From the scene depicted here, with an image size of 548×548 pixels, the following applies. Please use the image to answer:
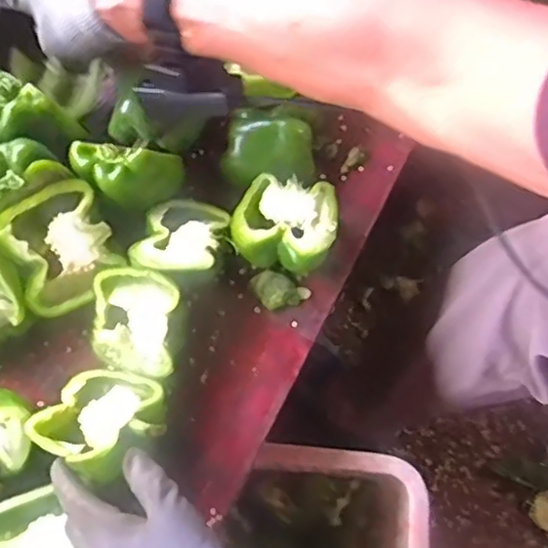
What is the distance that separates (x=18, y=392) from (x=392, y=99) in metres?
0.367

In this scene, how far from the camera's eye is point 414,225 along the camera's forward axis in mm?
893

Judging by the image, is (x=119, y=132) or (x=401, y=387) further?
(x=401, y=387)

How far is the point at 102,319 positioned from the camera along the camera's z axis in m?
0.499

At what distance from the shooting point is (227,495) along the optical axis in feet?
1.597

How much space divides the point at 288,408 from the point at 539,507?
13.64 inches

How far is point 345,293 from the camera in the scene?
89.7 cm

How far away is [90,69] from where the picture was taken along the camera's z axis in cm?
55.5

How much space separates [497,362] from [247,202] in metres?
0.259

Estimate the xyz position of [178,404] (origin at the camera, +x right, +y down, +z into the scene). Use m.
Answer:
(-0.074, 0.102, 0.504)

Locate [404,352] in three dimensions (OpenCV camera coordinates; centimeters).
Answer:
(17.9, 10.9, 88.5)

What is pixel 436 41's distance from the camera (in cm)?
32.5

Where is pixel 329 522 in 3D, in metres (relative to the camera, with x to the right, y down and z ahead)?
(0.061, 0.273, 0.704)

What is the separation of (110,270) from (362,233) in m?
0.212

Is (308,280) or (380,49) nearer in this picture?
(380,49)

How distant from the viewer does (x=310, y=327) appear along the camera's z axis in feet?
1.731

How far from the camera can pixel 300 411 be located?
0.802 meters

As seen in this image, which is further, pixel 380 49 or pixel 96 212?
pixel 96 212

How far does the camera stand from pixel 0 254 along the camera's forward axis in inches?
19.39

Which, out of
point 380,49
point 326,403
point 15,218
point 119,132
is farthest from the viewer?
point 326,403

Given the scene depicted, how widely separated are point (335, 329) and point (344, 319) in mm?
20

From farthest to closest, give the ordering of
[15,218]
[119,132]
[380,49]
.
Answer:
1. [119,132]
2. [15,218]
3. [380,49]

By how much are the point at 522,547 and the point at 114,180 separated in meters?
0.677
